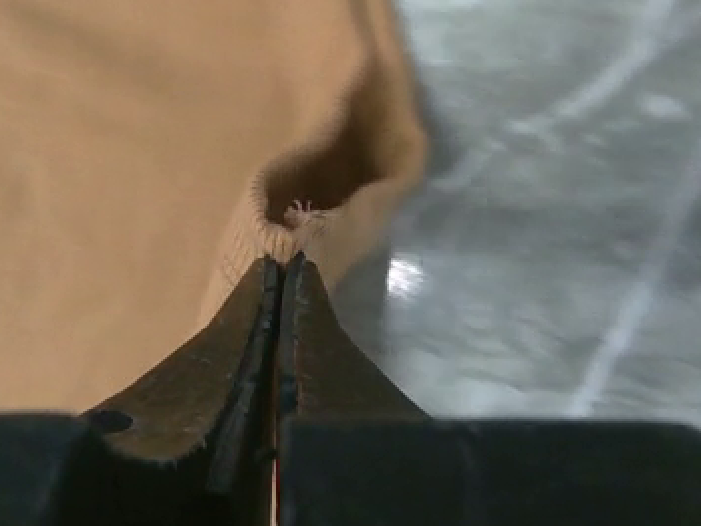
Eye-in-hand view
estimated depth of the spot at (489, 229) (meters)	0.193
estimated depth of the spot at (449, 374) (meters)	0.208
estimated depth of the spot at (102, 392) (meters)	0.238
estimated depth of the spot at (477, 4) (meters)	0.177
